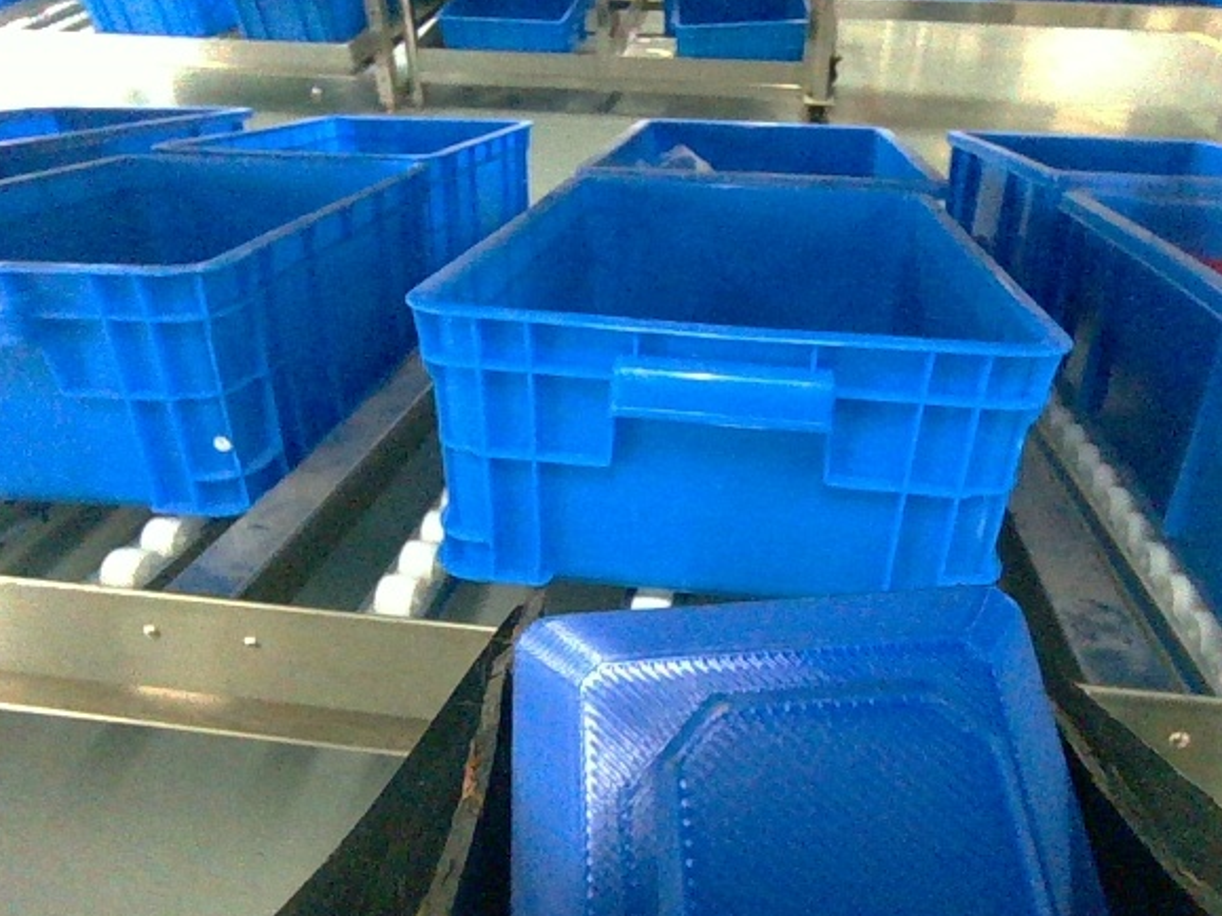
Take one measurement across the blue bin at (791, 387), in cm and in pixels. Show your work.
Physical size ≈ 29.5 cm
Endpoints: (433, 379), (1045, 394)
Size in the image = √((1045 - 433)² + (394 - 379)²) = 612 px
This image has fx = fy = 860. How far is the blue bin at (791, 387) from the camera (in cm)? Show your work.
Distance = focal length × physical size / size in the image = 860 × 29.5 / 612 = 41.5 cm
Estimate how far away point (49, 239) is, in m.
0.734
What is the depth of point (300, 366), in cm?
58.5
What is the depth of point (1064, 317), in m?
0.751
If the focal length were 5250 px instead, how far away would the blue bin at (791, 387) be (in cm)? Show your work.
Distance = focal length × physical size / size in the image = 5250 × 29.5 / 612 = 253.1 cm
